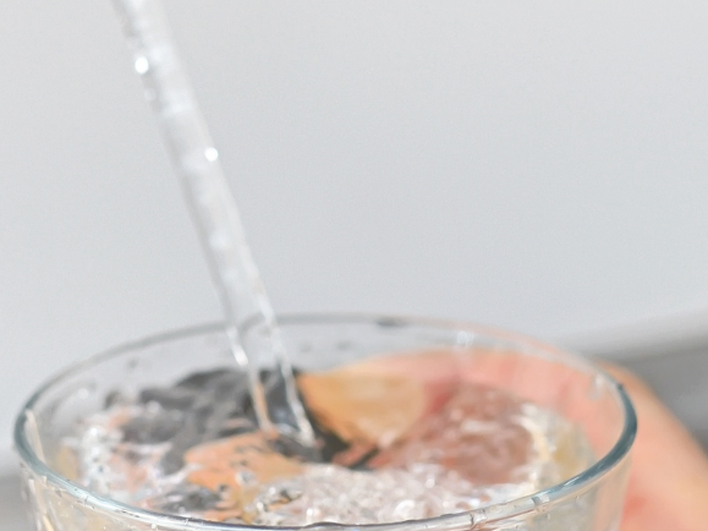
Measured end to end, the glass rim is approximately eighty-nine millimetres.
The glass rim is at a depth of three hundred fifty-nine millimetres.
